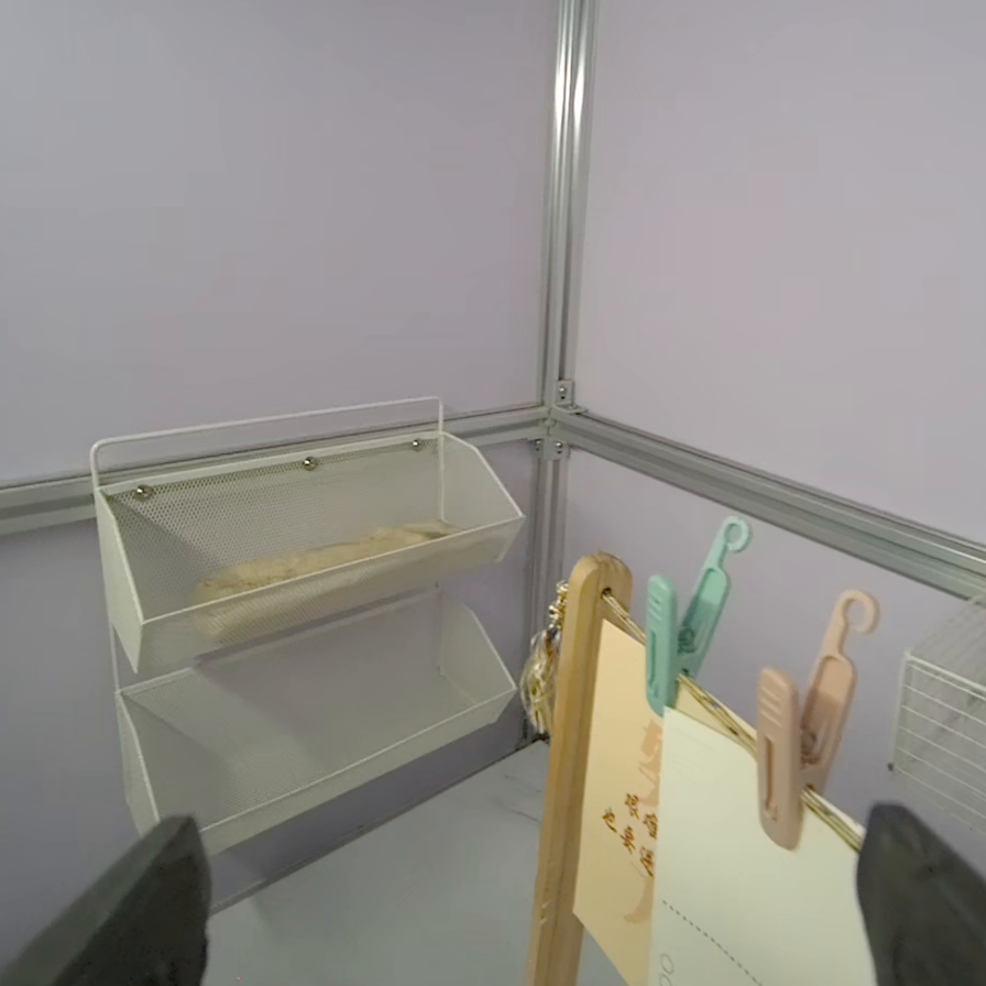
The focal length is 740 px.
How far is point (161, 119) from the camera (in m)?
0.572
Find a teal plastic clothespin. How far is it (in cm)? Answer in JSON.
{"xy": [679, 644], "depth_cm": 29.0}
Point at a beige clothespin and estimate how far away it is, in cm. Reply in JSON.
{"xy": [796, 731], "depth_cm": 22.7}
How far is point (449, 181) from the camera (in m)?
0.740
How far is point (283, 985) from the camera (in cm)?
63.3
